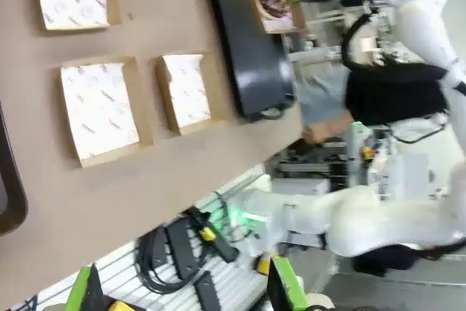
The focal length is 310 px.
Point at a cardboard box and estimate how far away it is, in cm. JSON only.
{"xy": [100, 87], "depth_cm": 44.4}
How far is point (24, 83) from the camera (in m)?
0.359
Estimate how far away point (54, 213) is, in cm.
39.4
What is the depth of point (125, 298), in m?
0.644
